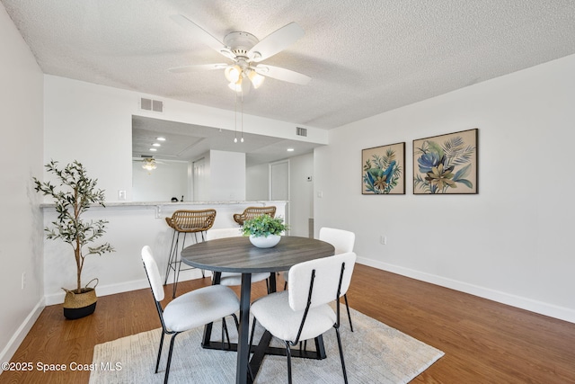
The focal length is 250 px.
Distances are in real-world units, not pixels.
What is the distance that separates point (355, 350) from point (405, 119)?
3014 millimetres

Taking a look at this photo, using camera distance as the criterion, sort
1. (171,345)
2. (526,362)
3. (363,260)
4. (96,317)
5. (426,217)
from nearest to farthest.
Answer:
(171,345) < (526,362) < (96,317) < (426,217) < (363,260)

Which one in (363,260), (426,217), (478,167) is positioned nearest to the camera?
(478,167)

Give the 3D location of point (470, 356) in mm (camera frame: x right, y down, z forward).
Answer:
(1286, 1157, 1771)

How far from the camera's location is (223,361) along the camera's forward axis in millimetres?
1713

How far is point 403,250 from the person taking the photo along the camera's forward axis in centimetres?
357

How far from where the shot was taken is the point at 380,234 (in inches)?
153

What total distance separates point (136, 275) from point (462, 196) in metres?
3.99

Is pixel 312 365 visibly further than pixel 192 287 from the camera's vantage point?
No

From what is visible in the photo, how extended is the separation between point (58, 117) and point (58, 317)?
197 centimetres

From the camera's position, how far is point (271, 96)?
10.4 feet

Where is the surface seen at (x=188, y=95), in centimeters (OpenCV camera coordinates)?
(-123, -120, 313)

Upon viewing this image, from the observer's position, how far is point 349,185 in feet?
14.4

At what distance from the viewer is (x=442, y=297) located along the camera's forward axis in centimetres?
280

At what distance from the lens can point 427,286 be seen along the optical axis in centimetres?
313

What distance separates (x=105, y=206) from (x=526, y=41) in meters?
4.12

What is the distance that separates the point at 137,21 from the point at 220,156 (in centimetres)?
398

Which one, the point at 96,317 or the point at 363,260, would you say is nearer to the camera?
the point at 96,317

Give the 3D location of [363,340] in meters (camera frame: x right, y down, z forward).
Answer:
(0.59, 1.15, 1.95)

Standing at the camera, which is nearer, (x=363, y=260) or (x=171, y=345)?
(x=171, y=345)

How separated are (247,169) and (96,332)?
6.76m

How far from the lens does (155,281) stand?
4.38ft

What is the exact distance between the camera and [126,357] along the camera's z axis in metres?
1.75
